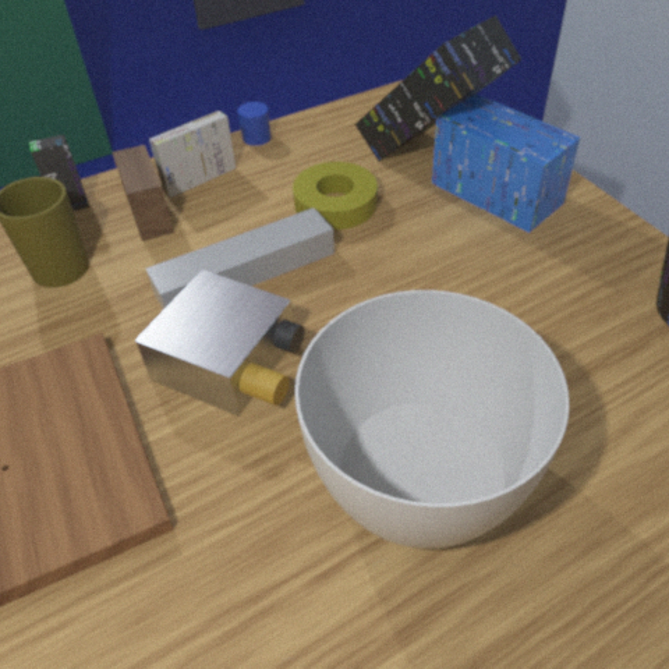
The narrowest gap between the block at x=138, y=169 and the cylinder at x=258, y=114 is 102 mm.
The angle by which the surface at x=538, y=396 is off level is 81°.
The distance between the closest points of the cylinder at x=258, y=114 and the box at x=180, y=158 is 34 mm.
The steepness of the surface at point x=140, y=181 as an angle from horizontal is 0°.
